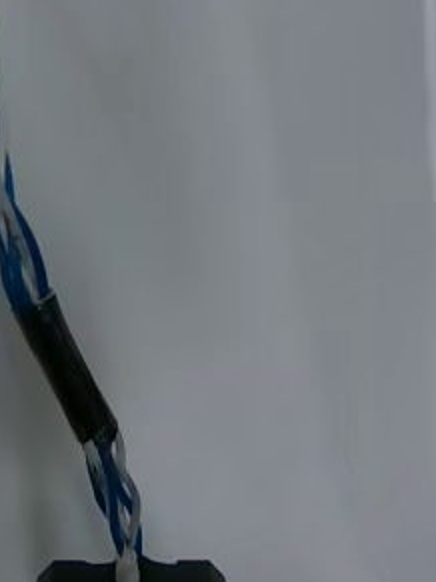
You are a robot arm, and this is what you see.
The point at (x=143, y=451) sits 132 mm from the camera.
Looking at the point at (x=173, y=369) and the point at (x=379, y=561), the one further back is the point at (x=379, y=561).
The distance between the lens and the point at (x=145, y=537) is 137 mm.
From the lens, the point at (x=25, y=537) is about 132 mm away.
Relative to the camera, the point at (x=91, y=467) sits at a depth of 128 mm.
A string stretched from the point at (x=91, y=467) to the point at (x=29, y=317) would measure 27 mm.
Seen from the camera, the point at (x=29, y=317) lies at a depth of 118 mm.
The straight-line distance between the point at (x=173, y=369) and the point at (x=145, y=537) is 30 mm.
